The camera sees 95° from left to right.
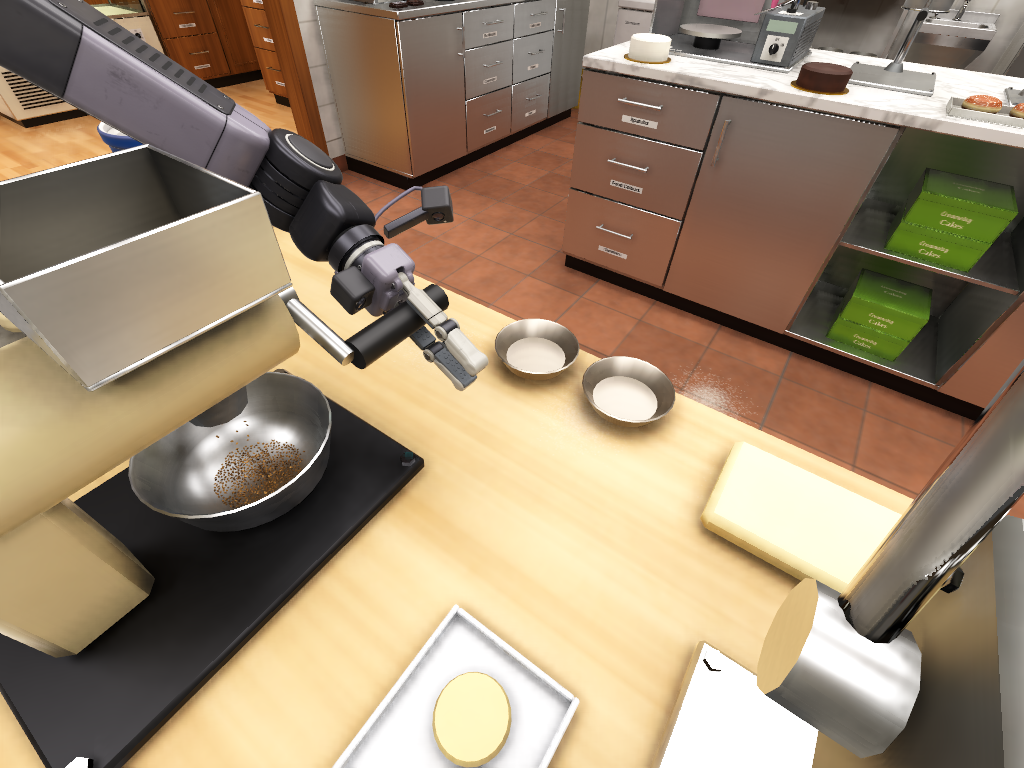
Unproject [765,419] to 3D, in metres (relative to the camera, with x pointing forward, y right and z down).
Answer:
(1.686, 0.914, 0.128)

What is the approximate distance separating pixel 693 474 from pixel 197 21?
220.47 inches

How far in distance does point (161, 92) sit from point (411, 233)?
237.6 centimetres

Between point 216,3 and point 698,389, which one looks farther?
point 216,3

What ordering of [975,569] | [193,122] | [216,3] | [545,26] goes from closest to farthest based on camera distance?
[975,569] < [193,122] < [545,26] < [216,3]

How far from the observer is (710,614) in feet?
1.116

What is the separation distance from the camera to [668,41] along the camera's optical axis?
161.9cm

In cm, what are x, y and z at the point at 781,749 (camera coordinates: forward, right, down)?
(27.6, 15.9, 21.6)

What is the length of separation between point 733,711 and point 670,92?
184.3cm

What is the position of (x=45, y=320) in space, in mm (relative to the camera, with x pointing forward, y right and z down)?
(189, -188, -26)

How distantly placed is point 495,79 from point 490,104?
145 mm

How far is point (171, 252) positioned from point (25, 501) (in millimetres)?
140

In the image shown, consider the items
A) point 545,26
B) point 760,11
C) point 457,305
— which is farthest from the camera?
point 545,26

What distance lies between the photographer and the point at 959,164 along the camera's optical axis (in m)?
1.679

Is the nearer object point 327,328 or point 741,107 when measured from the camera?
point 327,328

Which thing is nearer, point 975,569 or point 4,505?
point 975,569

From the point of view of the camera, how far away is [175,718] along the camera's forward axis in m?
0.286

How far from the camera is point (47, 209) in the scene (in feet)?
0.835

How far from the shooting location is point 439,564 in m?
0.359

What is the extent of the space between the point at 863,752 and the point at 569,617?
235 millimetres

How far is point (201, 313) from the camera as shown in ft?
0.787

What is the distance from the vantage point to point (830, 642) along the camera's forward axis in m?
0.119

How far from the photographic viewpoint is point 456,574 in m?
0.354
